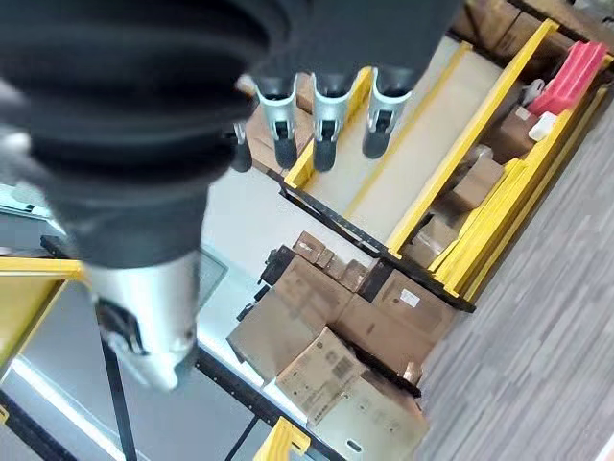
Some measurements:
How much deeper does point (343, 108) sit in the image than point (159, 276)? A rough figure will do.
around 53 mm
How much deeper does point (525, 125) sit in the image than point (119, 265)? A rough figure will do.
around 1206 mm
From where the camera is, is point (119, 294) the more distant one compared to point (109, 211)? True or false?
true
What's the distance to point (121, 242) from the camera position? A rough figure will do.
around 88 mm
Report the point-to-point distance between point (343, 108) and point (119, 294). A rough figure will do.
around 134 mm
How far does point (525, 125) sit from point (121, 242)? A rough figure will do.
around 1691 mm
